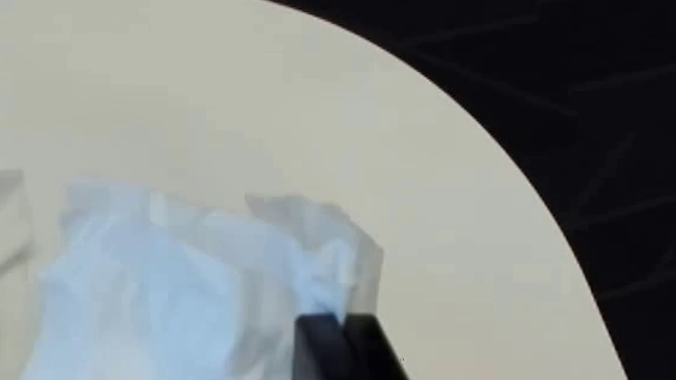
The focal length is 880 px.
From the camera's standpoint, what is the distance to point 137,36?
283 millimetres

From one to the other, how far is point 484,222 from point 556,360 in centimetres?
5.5

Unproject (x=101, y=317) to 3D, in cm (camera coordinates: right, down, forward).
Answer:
(-5.2, 2.8, 18.9)

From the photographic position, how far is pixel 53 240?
0.253 meters

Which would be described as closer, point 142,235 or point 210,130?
point 142,235

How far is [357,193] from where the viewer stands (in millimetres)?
308

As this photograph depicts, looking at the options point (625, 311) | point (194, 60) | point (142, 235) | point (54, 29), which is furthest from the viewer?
point (625, 311)

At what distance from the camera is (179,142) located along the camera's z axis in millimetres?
281

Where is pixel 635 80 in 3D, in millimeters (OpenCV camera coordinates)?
(467, -170, 1556)

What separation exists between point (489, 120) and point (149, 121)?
1.142 m

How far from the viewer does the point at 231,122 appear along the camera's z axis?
0.292 metres

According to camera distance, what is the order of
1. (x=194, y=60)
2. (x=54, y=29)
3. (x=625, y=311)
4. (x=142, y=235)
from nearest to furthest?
1. (x=142, y=235)
2. (x=54, y=29)
3. (x=194, y=60)
4. (x=625, y=311)

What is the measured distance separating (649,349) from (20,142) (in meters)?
1.300

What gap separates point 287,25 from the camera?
1.021ft

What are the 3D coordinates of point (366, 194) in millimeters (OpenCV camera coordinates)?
(9, 2, 309)

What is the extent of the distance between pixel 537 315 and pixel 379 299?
64mm

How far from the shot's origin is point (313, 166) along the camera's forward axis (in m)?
0.303

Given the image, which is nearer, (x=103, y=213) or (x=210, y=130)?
(x=103, y=213)

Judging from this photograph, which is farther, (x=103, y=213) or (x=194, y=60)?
(x=194, y=60)

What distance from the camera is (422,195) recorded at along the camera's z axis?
0.320 m

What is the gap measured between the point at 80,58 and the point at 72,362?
11.8 centimetres

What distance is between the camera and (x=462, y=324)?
1.029 ft

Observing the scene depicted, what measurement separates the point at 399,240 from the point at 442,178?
0.031 metres
